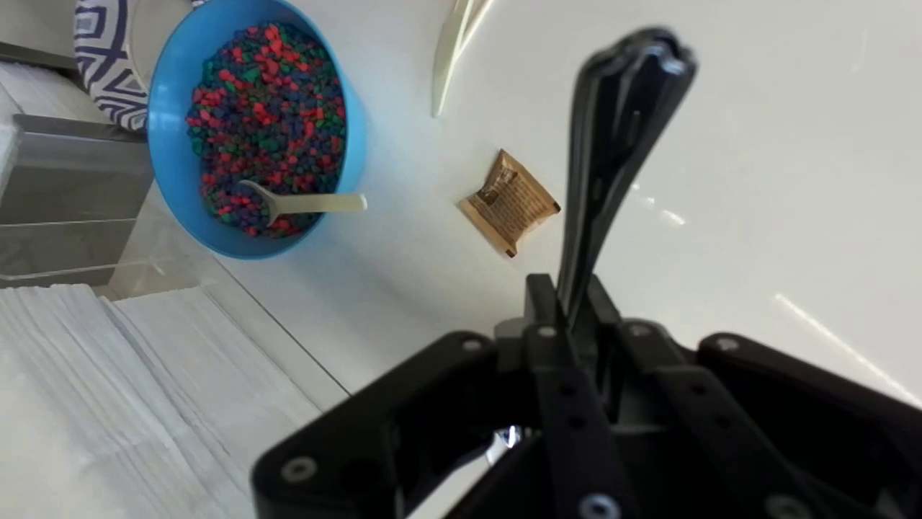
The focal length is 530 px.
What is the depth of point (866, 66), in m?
0.276
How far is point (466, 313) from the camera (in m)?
0.384
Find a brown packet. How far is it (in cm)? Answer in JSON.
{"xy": [510, 206], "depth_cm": 35.2}
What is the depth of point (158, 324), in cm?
40.8
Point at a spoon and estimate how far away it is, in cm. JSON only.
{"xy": [286, 204], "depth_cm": 35.4}
